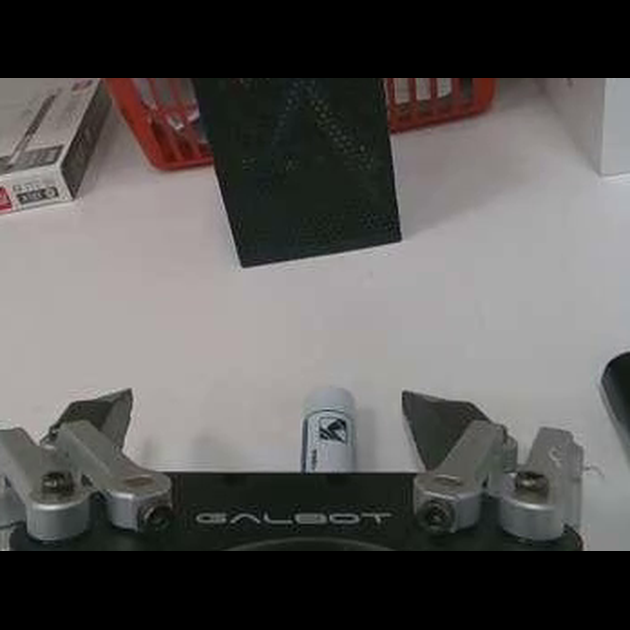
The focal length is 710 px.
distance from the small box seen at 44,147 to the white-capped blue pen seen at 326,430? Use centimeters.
28.1 cm
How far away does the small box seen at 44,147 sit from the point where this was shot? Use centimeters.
40.0 cm
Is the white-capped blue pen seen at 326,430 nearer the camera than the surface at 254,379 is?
yes
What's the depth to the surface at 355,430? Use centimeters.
22.5 cm
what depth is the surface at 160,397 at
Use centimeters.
25.8 cm
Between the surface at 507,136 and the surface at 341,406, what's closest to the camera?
the surface at 341,406
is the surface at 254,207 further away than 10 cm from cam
yes
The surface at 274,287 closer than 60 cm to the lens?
yes
